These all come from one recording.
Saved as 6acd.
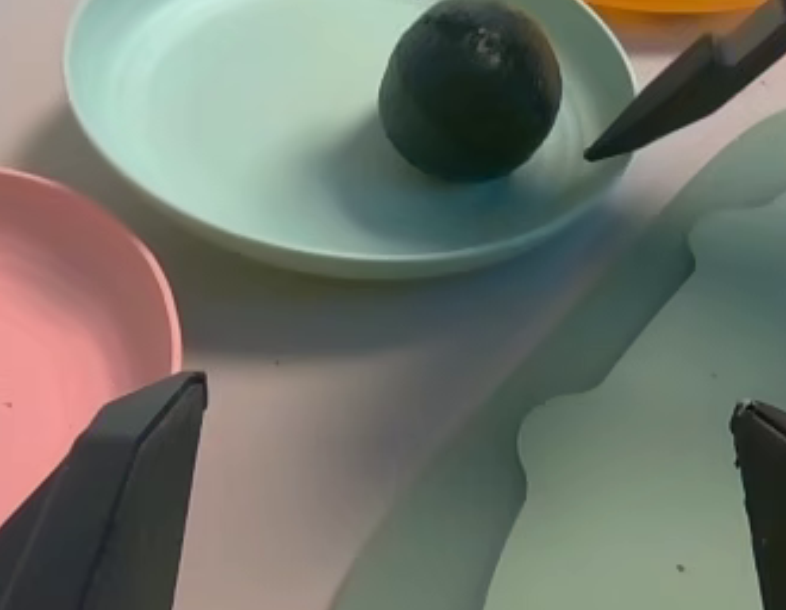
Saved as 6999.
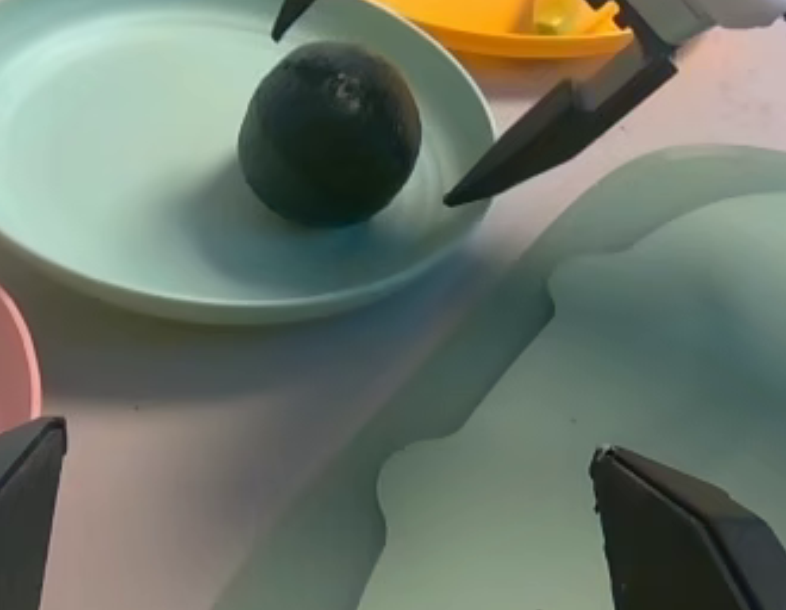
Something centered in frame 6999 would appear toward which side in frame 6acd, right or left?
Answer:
right
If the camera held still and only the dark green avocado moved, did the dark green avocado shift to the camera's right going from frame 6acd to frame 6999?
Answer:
no
